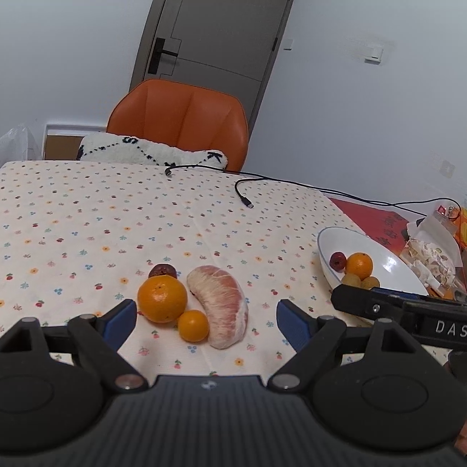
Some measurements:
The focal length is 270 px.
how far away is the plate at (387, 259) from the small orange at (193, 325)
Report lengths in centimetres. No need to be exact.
35 centimetres
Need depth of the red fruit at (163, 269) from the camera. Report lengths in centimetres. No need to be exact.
23 centimetres
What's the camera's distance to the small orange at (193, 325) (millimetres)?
195 millimetres
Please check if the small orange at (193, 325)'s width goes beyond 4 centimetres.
no
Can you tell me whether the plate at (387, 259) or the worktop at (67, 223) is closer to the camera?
the worktop
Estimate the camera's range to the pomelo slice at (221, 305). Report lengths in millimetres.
222 millimetres
